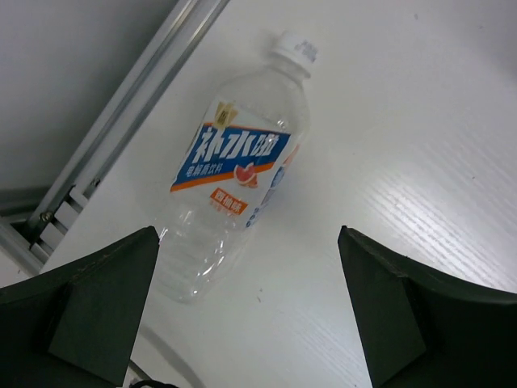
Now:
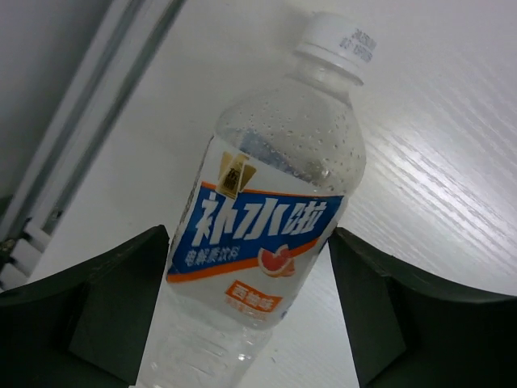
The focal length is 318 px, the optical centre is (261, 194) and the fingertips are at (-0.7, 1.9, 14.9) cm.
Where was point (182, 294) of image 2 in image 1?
[181, 199]
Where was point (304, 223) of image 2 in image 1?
[264, 148]
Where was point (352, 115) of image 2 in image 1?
[302, 92]
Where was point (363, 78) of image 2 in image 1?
[310, 73]
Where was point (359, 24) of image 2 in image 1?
[306, 38]
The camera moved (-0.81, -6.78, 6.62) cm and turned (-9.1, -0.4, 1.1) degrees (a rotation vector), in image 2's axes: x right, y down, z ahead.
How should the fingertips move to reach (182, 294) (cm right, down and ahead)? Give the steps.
Same point in image 1: (181, 199)
Lens distortion: small
With the camera's turn undone = (181, 199) rotated by (9.1, 0.4, -1.1) degrees = (182, 150)
Parallax in y = 150 - 294 = -144 px
Pixels from centre = 150 - 194 = -44 px
Depth = (focal length · move down - pixels from centre · move ahead) / parallax = (318 · (-6.78) - (-44) · 6.62) / (-144) = (-2156.04 - (-291.28)) / (-144) = -1864.76 / (-144) = 12.9 cm
Right of the camera = (x - centre x) · depth / focal length = (182 - 261) · 12.9 / 318 = -3.2 cm
Down from the camera = (y - centre y) · depth / focal length = (294 - 194) · 12.9 / 318 = 4.1 cm
Offset = (right, down, depth) - fingertips = (-3.2, 4.1, 12.9) - (-0.7, 1.9, 14.9) = (-2.5, 2.2, -2.0) cm
Would the fingertips close on that exact spot? maybe
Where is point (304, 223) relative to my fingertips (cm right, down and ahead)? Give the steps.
Same point in image 1: (264, 148)
Lens distortion: small
With the camera's turn undone = (264, 148) rotated by (9.1, 0.4, -1.1) degrees = (265, 95)
Parallax in y = 95 - 223 = -128 px
Pixels from centre = 95 - 194 = -99 px
Depth = (focal length · move down - pixels from centre · move ahead) / parallax = (318 · (-6.78) - (-99) · 6.62) / (-128) = (-2156.04 - (-655.38)) / (-128) = -1500.66 / (-128) = 11.7 cm
Right of the camera = (x - centre x) · depth / focal length = (304 - 261) · 11.7 / 318 = 1.6 cm
Down from the camera = (y - centre y) · depth / focal length = (223 - 194) · 11.7 / 318 = 1.1 cm
Offset = (right, down, depth) - fingertips = (1.6, 1.1, 11.7) - (-0.7, 1.9, 14.9) = (2.3, -0.8, -3.2) cm
Would the fingertips close on that exact spot? no
